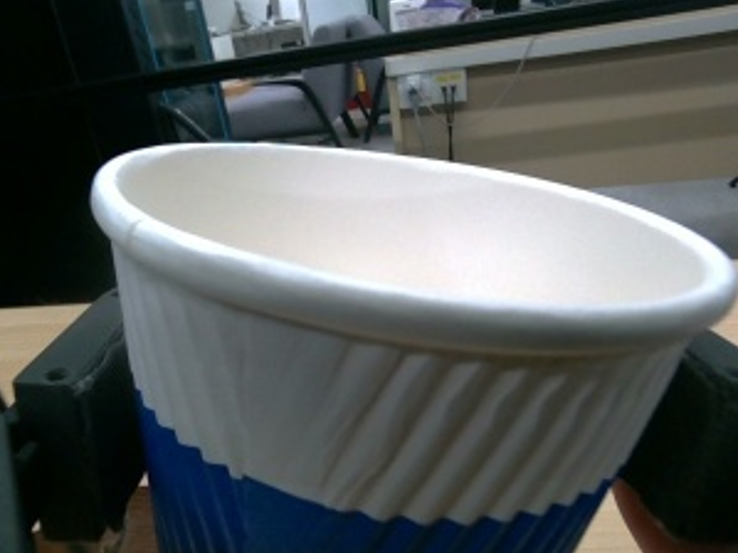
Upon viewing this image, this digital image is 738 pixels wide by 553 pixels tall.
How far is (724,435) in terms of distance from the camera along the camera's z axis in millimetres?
68

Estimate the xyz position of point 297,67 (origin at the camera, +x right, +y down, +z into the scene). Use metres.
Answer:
(-0.140, -0.404, 1.031)

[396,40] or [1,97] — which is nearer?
[396,40]

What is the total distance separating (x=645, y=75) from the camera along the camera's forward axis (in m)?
1.349

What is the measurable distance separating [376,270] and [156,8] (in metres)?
1.525

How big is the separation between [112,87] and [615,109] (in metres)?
1.199

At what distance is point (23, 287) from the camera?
4.215ft

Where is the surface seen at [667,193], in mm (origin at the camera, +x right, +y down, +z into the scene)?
(1184, -330, 2236)

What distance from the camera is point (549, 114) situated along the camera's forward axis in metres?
1.411

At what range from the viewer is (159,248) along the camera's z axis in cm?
4.9

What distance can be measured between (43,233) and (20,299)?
17.7 centimetres

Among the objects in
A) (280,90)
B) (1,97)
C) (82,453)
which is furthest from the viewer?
(280,90)

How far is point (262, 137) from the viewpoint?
10.745ft

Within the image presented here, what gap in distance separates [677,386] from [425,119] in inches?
56.25

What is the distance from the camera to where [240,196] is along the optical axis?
4.04 inches

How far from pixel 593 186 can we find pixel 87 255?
134.8 cm

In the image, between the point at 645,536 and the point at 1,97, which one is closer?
the point at 645,536

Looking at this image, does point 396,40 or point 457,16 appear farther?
point 457,16

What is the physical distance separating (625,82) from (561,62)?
0.165 m

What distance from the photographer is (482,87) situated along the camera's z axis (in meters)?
1.390

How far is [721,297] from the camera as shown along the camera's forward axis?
0.200ft

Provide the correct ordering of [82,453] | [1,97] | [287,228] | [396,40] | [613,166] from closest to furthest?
1. [82,453]
2. [287,228]
3. [396,40]
4. [1,97]
5. [613,166]

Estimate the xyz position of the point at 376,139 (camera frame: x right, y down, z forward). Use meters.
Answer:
(0.043, -0.932, 3.671)
